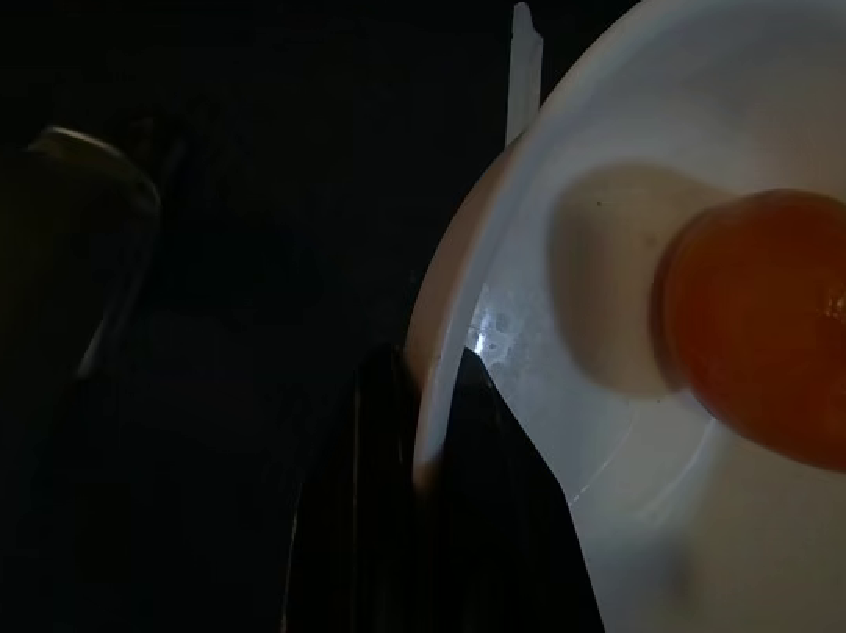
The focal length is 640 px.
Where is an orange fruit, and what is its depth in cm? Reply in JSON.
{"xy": [760, 329], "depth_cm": 11.3}
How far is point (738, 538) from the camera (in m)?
0.15
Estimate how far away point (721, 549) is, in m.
0.15
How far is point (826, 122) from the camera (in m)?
0.13
